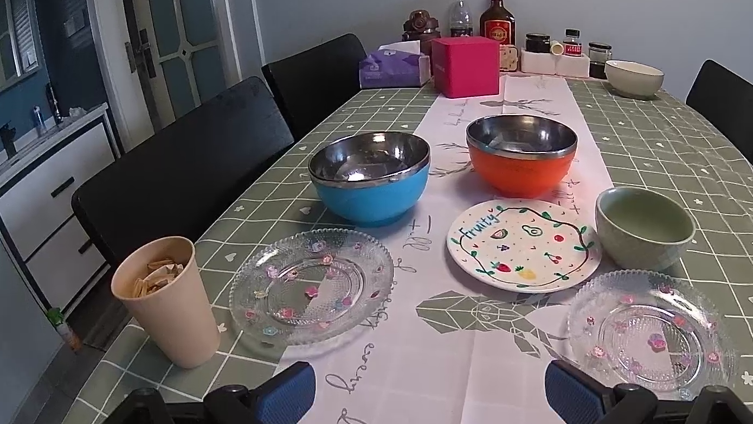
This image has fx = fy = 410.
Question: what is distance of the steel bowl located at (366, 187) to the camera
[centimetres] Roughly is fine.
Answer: Approx. 37 cm.

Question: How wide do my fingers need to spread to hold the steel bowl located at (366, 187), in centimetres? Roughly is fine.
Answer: Approx. 11 cm.

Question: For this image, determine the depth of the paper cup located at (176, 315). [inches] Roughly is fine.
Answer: Approx. 10 in.

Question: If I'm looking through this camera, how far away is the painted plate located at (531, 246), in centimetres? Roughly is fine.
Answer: Approx. 38 cm.

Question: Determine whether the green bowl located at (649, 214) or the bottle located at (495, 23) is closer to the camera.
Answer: The green bowl.

